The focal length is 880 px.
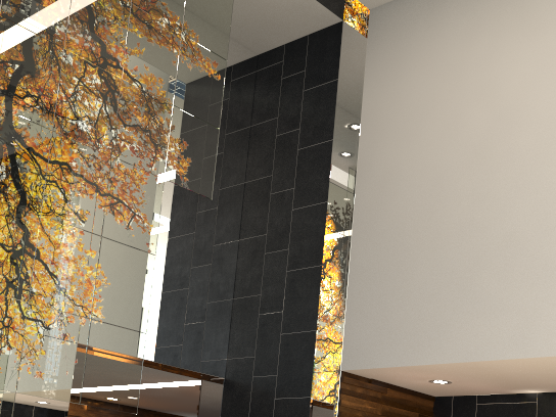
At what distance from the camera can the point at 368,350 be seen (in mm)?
6752

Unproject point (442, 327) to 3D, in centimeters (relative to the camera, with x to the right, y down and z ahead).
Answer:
(119, 86, 634)

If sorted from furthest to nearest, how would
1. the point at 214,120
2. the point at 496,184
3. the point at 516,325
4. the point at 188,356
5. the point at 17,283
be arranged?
the point at 188,356, the point at 214,120, the point at 496,184, the point at 516,325, the point at 17,283

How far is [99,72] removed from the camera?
6.30m

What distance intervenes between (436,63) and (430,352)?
233 centimetres

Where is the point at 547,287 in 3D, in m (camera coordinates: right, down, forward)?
(1.81, 0.52, 5.84)

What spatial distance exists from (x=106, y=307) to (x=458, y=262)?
2.52m

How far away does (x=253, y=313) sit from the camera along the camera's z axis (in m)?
7.80

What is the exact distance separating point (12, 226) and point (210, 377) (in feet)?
9.24

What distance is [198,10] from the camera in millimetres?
7085

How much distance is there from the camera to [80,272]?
19.2 ft

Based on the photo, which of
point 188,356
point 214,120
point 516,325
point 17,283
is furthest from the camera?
point 188,356

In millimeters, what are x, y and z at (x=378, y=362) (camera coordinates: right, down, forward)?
(768, 1166, 6644)

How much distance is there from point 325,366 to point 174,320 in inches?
54.9

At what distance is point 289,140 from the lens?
8.17 meters

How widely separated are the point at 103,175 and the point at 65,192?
0.34m

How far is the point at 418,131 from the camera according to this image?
7117mm

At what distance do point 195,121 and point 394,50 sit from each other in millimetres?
1849

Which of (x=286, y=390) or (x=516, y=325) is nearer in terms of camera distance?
(x=516, y=325)

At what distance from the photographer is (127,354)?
5994 mm

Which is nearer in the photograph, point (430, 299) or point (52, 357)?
point (52, 357)

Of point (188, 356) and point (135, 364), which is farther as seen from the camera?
point (188, 356)

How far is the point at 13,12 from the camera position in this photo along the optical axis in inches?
233
